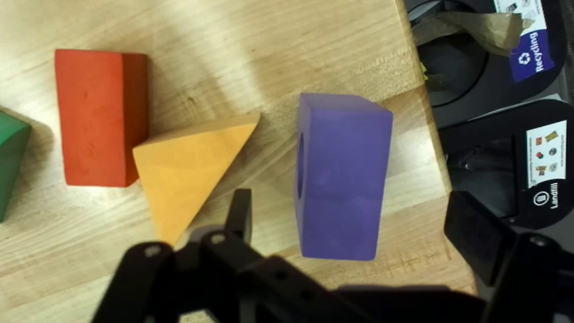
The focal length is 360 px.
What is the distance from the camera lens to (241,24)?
0.735ft

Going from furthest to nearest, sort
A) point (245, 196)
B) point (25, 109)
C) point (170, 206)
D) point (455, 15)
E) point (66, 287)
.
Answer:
point (455, 15) → point (66, 287) → point (25, 109) → point (170, 206) → point (245, 196)

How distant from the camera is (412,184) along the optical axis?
253 mm

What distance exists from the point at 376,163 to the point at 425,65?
0.75 m

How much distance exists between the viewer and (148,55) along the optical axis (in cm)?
22.7

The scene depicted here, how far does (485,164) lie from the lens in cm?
83.3

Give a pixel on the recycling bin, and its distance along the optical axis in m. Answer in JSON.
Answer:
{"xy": [496, 83], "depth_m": 0.703}

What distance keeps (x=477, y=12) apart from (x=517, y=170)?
33.3 centimetres

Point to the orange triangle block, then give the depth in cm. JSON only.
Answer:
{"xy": [186, 168], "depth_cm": 20.8}

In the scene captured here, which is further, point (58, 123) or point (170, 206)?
point (58, 123)

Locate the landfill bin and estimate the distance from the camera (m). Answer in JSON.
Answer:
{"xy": [563, 202], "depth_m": 0.763}

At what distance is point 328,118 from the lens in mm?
162

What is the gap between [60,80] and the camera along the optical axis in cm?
19.1

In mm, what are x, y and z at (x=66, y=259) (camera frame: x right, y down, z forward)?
(-165, 73, 266)

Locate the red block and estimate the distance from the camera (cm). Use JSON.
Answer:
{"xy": [93, 120], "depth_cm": 19.7}

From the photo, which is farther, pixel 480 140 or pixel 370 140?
pixel 480 140

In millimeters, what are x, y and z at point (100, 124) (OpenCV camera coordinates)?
(-103, -21, 197)

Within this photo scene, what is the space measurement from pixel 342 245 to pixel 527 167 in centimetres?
73.2

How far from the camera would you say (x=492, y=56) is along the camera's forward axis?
0.69 meters

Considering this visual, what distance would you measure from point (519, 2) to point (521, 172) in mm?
333

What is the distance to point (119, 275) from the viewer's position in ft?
0.31
